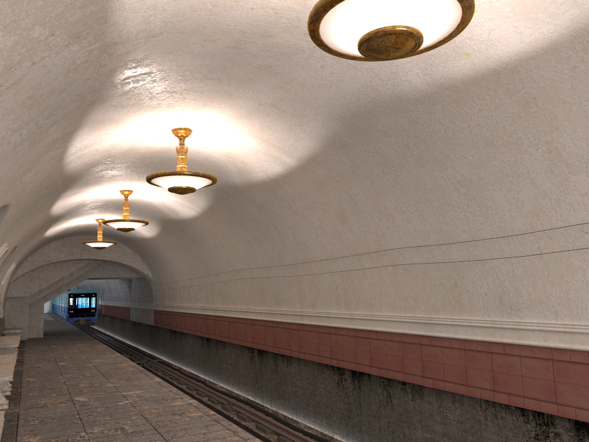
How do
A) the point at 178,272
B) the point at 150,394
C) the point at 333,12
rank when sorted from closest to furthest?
the point at 333,12, the point at 150,394, the point at 178,272

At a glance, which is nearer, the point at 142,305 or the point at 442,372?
the point at 442,372

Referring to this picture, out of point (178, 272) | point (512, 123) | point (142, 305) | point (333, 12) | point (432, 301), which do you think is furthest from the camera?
point (142, 305)

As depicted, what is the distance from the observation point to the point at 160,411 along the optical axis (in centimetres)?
721

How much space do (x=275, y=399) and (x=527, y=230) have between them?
7581 millimetres

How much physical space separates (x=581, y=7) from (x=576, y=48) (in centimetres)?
36

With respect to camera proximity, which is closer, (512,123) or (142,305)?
(512,123)

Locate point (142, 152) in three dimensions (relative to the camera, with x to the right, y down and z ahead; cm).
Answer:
(-252, -114, 849)

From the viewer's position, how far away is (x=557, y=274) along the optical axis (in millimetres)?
5152

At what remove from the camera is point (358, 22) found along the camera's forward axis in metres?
2.97

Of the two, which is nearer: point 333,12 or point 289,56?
point 333,12

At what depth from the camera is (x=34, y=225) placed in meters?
11.4

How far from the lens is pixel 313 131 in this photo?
6.74m

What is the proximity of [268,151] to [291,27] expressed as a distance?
3240 mm

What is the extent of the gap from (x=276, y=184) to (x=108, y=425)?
4416 millimetres

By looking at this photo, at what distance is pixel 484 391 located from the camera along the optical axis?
19.7 feet

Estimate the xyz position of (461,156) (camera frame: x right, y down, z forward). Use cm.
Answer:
(182, -70, 554)

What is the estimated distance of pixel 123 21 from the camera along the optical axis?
3692 mm

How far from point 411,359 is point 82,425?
14.6ft

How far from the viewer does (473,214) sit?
5862mm

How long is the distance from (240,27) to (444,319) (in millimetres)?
4337

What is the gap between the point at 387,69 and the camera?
5080mm

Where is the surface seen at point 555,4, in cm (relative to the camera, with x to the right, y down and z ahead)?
(192, -158, 374)
